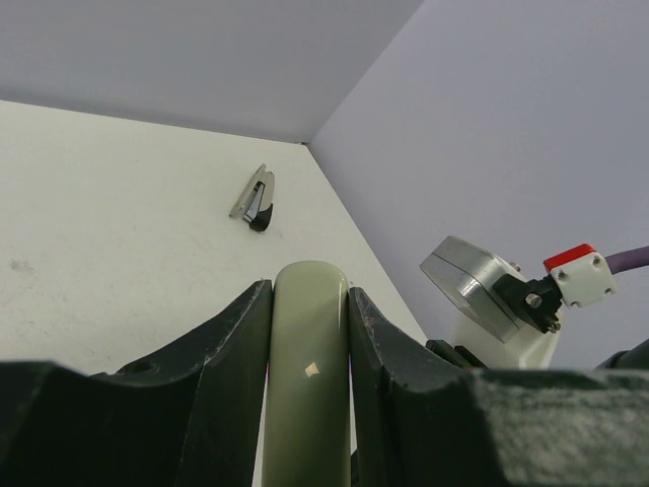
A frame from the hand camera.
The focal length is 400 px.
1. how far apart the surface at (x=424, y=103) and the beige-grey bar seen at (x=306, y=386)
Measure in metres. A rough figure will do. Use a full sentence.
Taking depth into account, the surface at (x=424, y=103) and the beige-grey bar seen at (x=306, y=386) are 0.78 m apart.
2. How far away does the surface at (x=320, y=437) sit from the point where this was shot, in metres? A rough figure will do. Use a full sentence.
In this image, the depth of the surface at (x=320, y=437) is roughly 0.12 m.
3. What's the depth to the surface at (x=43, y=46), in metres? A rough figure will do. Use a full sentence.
In camera coordinates, the surface at (x=43, y=46) has a depth of 0.50 m.
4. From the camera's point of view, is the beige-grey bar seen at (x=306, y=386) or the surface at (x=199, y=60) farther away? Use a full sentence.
Of the surface at (x=199, y=60) and the beige-grey bar seen at (x=306, y=386), the one sitting further away is the surface at (x=199, y=60).
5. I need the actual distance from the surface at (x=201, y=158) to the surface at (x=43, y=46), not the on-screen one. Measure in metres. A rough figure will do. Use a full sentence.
The straight-line distance between the surface at (x=201, y=158) and the surface at (x=43, y=46) is 0.26 m.
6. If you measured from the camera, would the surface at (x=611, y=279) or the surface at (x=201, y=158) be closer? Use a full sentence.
When the surface at (x=611, y=279) and the surface at (x=201, y=158) are compared by distance to the camera, the closer is the surface at (x=611, y=279).
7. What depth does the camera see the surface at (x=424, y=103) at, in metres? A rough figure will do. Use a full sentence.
The distance between the lens and the surface at (x=424, y=103) is 0.79 m.
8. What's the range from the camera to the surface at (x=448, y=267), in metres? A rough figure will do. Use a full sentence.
The distance from the camera to the surface at (x=448, y=267) is 0.18 m.
